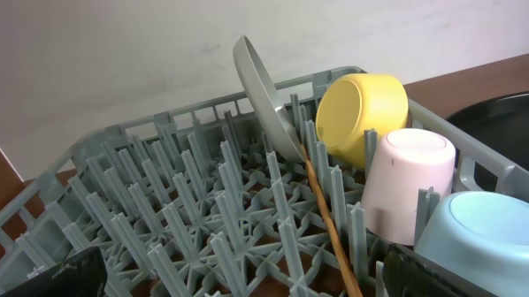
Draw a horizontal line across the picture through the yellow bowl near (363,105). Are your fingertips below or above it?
Below.
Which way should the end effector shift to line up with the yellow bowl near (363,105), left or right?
Right.
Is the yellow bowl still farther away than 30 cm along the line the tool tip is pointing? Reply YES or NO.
NO.
